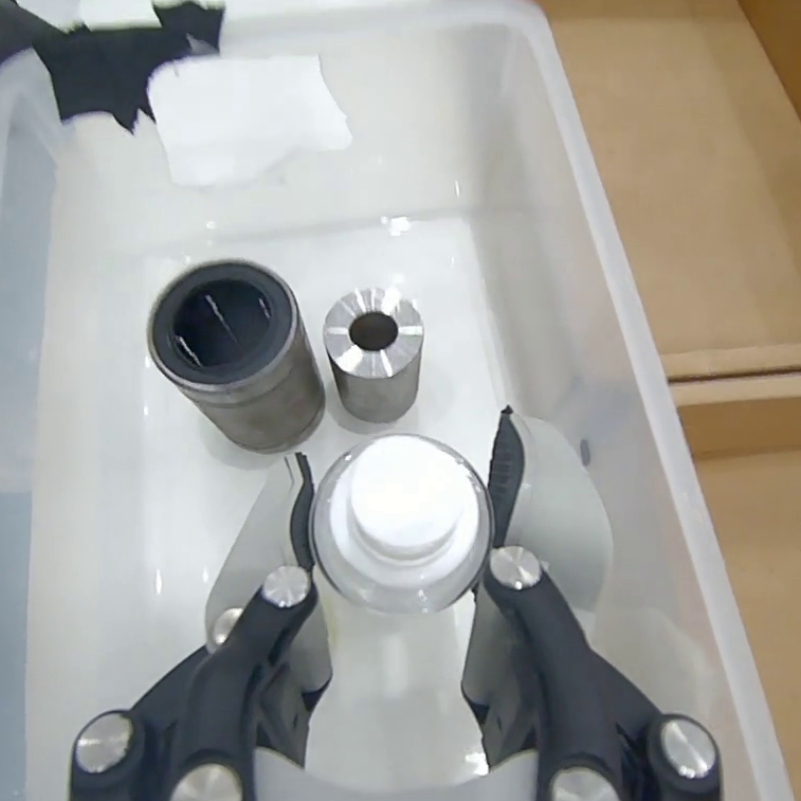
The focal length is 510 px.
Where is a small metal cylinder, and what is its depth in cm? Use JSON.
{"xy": [372, 331], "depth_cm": 19.8}
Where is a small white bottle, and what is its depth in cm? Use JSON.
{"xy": [377, 599], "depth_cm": 10.4}
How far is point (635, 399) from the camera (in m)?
0.14
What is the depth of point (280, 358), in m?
0.17
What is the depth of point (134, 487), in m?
0.23
